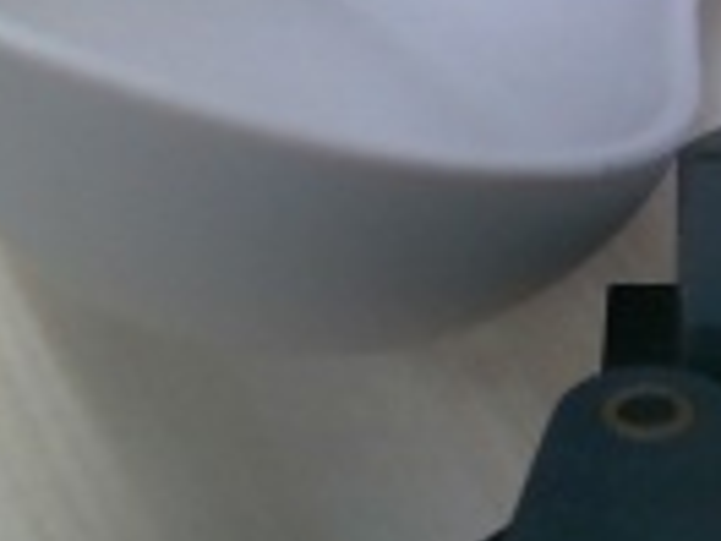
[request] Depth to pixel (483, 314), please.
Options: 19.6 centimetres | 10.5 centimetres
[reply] 10.5 centimetres
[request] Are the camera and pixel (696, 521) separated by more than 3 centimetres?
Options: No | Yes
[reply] Yes
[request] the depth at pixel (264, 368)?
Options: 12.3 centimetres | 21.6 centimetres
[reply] 12.3 centimetres
